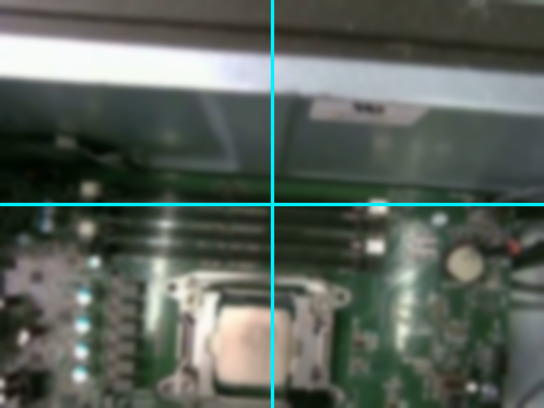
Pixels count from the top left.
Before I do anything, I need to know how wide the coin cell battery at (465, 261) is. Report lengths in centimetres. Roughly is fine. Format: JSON {"estimate_cm": 2}
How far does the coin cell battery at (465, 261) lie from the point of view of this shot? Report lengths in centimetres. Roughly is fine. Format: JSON {"estimate_cm": 21}
